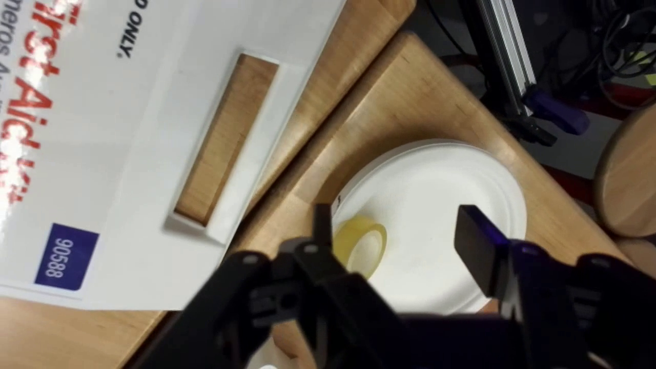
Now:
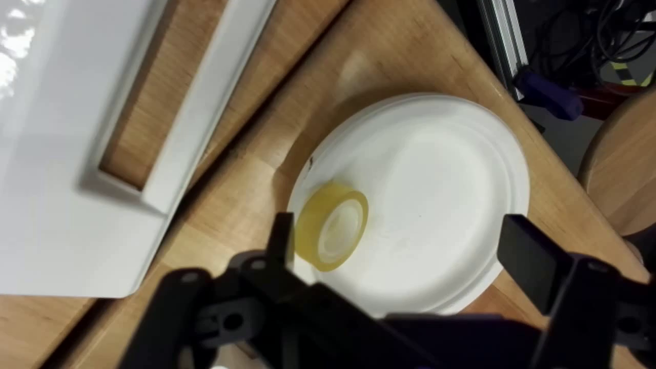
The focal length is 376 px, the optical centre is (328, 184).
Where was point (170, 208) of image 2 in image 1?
[228, 239]
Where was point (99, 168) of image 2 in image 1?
[174, 210]
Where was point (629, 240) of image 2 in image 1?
[649, 240]
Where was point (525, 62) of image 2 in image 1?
[532, 82]
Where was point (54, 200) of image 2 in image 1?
[146, 239]
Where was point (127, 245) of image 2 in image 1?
[196, 270]
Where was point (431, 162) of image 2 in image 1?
[439, 194]
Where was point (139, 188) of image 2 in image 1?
[204, 225]
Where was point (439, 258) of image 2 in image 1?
[449, 272]
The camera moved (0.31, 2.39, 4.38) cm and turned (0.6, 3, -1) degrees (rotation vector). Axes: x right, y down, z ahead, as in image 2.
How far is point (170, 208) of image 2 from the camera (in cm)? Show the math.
Match in image 1: (228, 239)
Lens distortion: small
Corrected for the turn = (228, 239) rotated by (-0.6, -3, 1) degrees = (205, 242)
Parallax in x = 205 − 170 = 35 px
Pixels from centre = 205 − 328 = -123 px
Depth = (focal length × move right − pixels from centre × move ahead) ÷ parallax = (376 × 0.31 − (-123) × 4.38) ÷ 35 = (116.56 − (-538.74)) ÷ 35 = 655.3 ÷ 35 = 18.7 cm
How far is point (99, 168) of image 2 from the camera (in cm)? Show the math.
Match in image 1: (174, 210)
Lens distortion: small
Corrected for the turn = (174, 210) rotated by (-0.6, -3, 1) degrees = (150, 212)
Parallax in x = 150 − 99 = 51 px
Pixels from centre = 150 − 328 = -178 px
Depth = (focal length × move right − pixels from centre × move ahead) ÷ parallax = (376 × 0.31 − (-178) × 4.38) ÷ 51 = (116.56 − (-779.64)) ÷ 51 = 896.2 ÷ 51 = 17.6 cm
